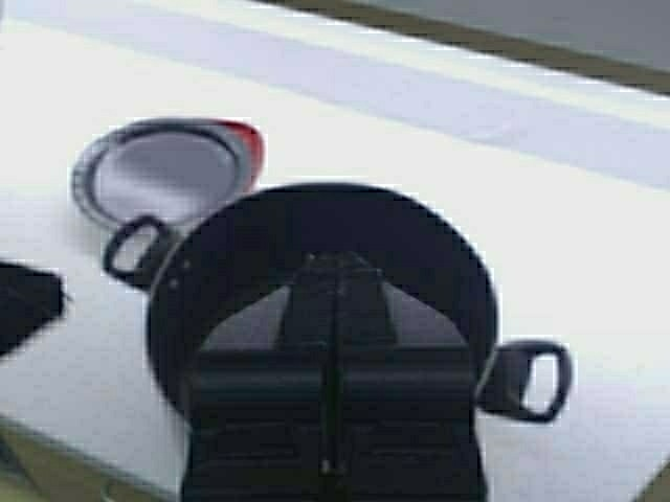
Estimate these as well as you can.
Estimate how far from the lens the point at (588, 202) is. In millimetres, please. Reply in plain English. The camera is separated from the point at (588, 202) by 827 mm.
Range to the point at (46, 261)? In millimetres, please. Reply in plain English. In camera coordinates, the point at (46, 261) has a depth of 716 mm.
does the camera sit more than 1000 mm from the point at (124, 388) No
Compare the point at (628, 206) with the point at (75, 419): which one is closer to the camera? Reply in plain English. Of the point at (628, 206) and the point at (75, 419), the camera is closer to the point at (75, 419).
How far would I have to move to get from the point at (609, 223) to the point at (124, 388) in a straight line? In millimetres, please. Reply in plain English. The point at (609, 223) and the point at (124, 388) are 576 mm apart.
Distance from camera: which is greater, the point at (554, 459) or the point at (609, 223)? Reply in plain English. Measured from the camera, the farther of the point at (554, 459) and the point at (609, 223) is the point at (609, 223).
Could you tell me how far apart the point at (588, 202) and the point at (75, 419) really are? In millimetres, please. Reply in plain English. Measured point to point, the point at (588, 202) and the point at (75, 419) are 620 mm apart.
